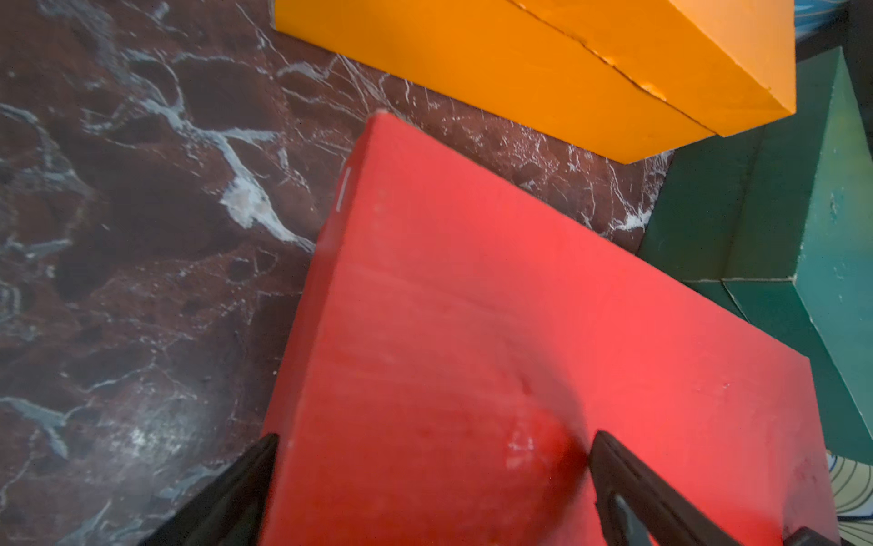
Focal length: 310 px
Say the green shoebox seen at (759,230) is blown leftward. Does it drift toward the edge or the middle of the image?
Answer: the middle
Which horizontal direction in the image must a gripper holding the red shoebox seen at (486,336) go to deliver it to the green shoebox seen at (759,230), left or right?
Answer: right
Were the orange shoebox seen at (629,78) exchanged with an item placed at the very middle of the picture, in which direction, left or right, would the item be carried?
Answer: right
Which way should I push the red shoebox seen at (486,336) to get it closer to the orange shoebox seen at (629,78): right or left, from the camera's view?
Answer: right
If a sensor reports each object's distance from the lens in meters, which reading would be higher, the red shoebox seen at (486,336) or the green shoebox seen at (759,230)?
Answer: the green shoebox
